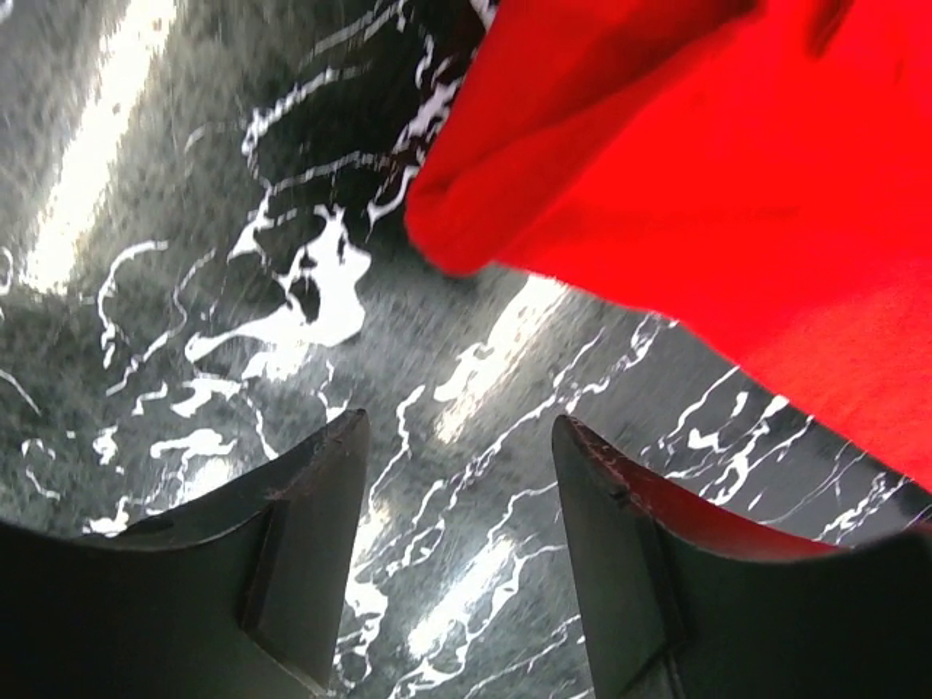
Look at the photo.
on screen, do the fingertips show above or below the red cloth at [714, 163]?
Below
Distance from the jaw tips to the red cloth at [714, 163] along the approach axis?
5.4 centimeters
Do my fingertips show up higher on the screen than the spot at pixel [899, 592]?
Yes
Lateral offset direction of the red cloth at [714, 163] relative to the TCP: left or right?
Right
